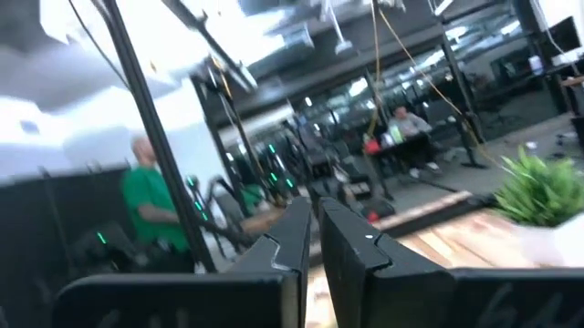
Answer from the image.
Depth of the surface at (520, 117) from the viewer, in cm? Its depth is about 449.7 centimetres.
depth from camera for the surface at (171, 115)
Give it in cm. The depth is 395.8 centimetres.
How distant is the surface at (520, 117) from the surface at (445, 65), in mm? Looks like 1421 millimetres.
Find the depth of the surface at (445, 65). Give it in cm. It's about 445.1 centimetres away.
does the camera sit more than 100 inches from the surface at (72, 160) Yes
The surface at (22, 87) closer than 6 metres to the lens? Yes
